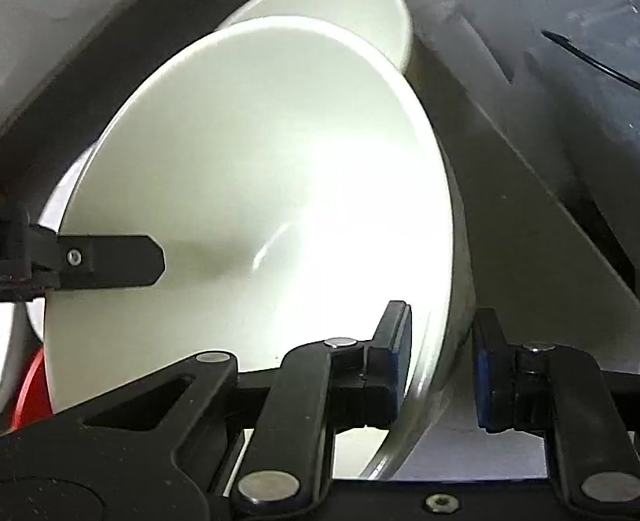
please estimate depth for point (x=628, y=193)
Tell me briefly.
Answer:
Roughly 51.4 centimetres from the viewpoint.
Which one's further back, point (x=26, y=31) or point (x=395, y=367)? Answer in a sentence.
Answer:
The farther one is point (x=26, y=31).
what depth is point (x=189, y=66) at
Tell me briefly.
Answer:
About 17.0 centimetres from the camera.
How much depth separates point (x=95, y=245) from point (x=509, y=149)? Tell me briefly.
Answer:
Estimated 10.7 centimetres.
